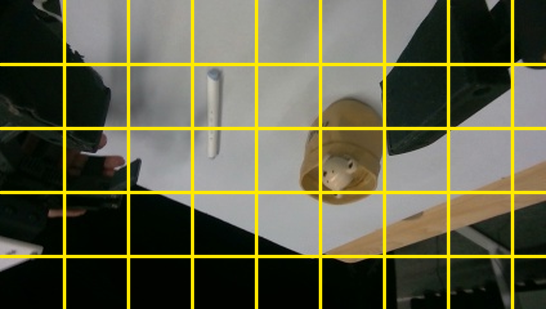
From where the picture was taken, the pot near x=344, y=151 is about 0.242 meters away.
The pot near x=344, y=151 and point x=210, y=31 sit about 0.166 meters from each other.
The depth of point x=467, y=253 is 1.630 meters.
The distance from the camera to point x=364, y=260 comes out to 1.464 meters.
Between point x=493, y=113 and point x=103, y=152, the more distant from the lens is point x=103, y=152.
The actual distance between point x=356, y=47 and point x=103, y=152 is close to 0.434 meters.
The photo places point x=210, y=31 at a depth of 0.262 meters.
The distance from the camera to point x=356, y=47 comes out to 0.243 meters.
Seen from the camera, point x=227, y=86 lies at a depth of 0.307 meters.
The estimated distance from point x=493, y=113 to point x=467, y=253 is 1.773 meters.
